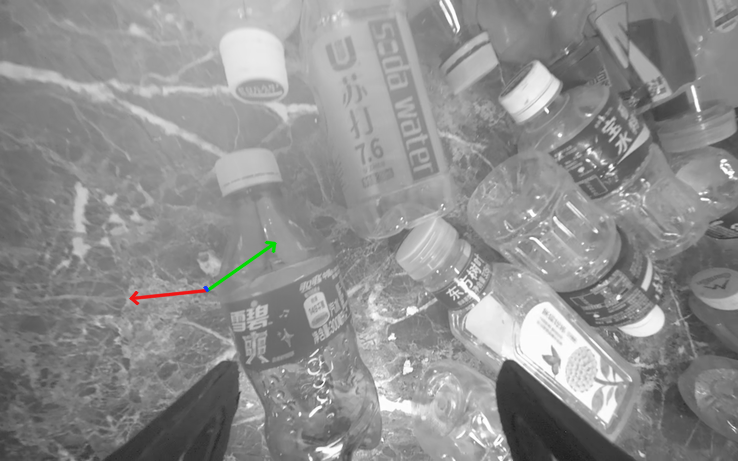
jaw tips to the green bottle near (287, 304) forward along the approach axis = 2.7 centimetres
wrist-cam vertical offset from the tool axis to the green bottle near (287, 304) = 0.9 centimetres up
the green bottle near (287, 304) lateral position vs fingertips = 3.4 centimetres to the left
